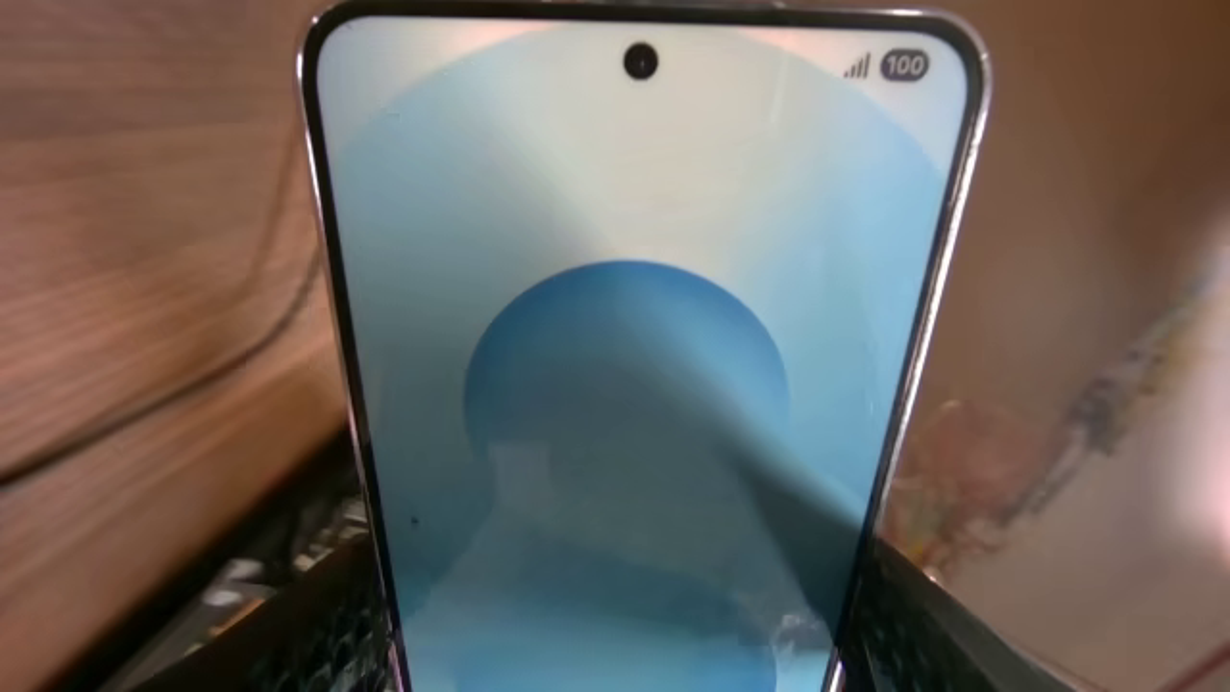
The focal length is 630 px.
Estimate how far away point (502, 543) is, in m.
0.088
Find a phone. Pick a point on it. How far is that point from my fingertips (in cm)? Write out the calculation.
Where the fingertips would meet: at (610, 568), depth ≈ 9.5 cm
Phone: at (642, 189), depth ≈ 6.8 cm
Forward = object depth - fingertip depth = 6.8 - 9.5 = -2.7 cm
Right of the fingertips ≈ 0.4 cm
Down from the fingertips ≈ -5.1 cm
Distance = √(forward² + right² + down²) = √((-2.7)² + 0.4² + (-5.1)²) = 5.8 cm
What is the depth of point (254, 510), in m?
0.398
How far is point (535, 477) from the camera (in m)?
0.083
